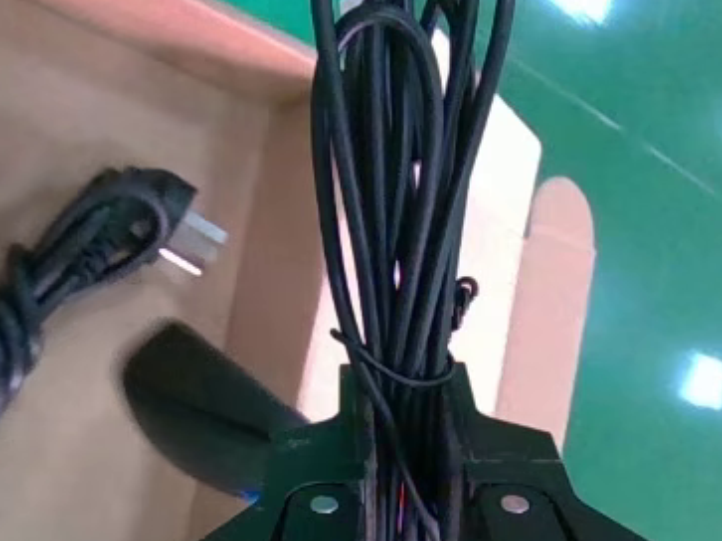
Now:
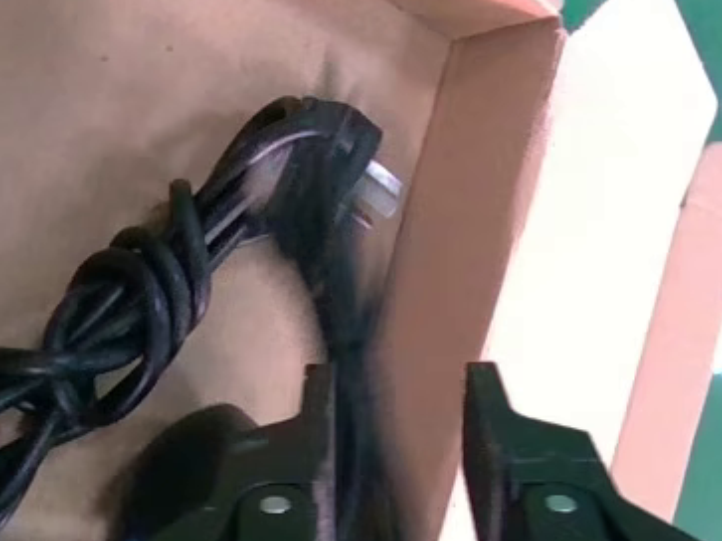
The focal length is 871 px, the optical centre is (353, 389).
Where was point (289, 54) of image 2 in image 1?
[117, 132]
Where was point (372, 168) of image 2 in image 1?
[193, 220]
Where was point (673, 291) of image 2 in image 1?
[522, 312]
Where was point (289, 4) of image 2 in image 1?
[113, 92]
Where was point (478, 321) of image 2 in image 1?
[298, 343]
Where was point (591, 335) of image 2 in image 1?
hidden
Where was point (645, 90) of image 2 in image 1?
hidden
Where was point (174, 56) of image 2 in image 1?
[9, 142]
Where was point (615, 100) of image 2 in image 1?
hidden
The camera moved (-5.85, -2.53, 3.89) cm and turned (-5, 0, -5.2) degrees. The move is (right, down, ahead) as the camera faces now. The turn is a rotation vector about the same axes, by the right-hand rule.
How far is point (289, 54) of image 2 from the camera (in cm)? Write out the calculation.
Same point in image 1: (117, 132)
Lens distortion: small
Corrected for the turn = (117, 132) rotated by (5, 0, 5.2) degrees = (138, 26)
Shift in x = 138 − 289 = -151 px
Pixels from centre = 138 − 353 = -215 px
Depth = (focal length × move right − pixels from centre × move ahead) ÷ shift = (871 × (-5.85) − (-215) × 3.89) ÷ (-151) = (-5095.35 − (-836.35)) ÷ (-151) = -4259 ÷ (-151) = 28.2 cm
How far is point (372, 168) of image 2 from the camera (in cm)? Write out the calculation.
Same point in image 1: (193, 220)
Lens distortion: small
Corrected for the turn = (193, 220) rotated by (5, 0, 5.2) degrees = (209, 125)
Shift in x = 209 − 372 = -163 px
Pixels from centre = 209 − 353 = -144 px
Depth = (focal length × move right − pixels from centre × move ahead) ÷ shift = (871 × (-5.85) − (-144) × 3.89) ÷ (-163) = (-5095.35 − (-560.16)) ÷ (-163) = -4535.19 ÷ (-163) = 27.8 cm
